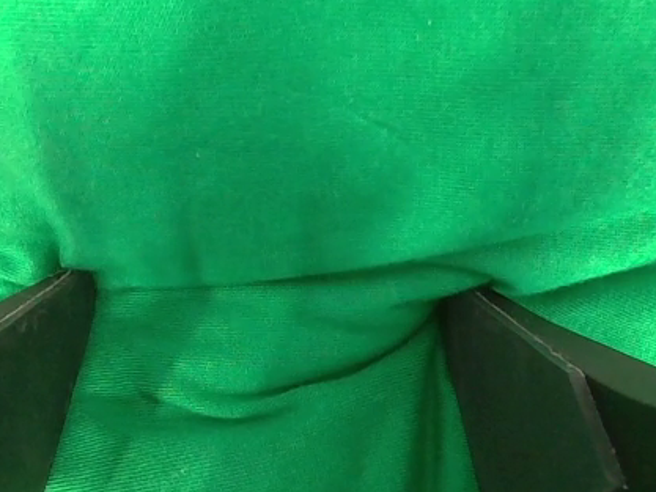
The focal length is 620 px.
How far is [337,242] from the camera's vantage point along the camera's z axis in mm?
133

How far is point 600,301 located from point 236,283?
0.254 feet

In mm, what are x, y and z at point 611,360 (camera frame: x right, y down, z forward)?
(41, 17, 96)

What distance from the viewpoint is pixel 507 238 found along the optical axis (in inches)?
5.14

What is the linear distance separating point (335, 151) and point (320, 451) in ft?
0.217

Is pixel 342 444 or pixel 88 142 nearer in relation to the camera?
pixel 88 142

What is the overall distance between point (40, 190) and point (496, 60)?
0.095 metres

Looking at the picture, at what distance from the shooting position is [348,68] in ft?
0.382

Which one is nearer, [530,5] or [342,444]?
[530,5]

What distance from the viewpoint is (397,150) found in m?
0.123

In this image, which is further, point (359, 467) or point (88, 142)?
point (359, 467)

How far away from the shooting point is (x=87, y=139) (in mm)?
119

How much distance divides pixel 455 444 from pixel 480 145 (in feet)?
0.213

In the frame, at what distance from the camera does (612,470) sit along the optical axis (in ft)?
0.258

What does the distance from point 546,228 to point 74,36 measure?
0.329 ft

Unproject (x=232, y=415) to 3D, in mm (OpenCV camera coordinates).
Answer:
(-22, 38, 139)

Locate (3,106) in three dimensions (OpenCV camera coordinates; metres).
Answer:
(-0.065, -0.028, 0.116)

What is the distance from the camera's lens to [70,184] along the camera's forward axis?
4.87 inches

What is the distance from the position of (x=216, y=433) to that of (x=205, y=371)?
14 millimetres

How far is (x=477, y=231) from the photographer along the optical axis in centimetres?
12.9

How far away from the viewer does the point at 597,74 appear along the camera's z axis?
11.7cm
